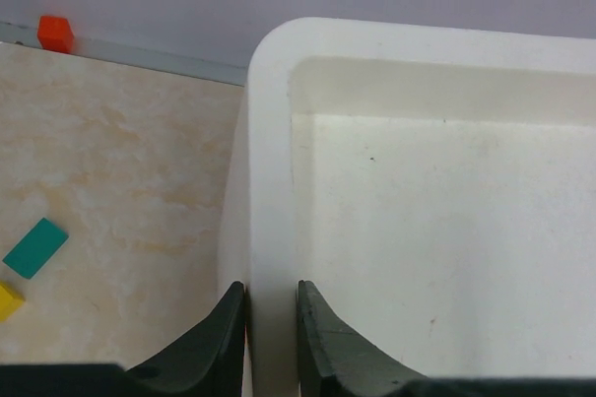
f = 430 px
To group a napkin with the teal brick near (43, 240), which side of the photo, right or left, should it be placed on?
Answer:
left
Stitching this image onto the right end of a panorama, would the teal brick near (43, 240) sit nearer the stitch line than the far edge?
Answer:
yes
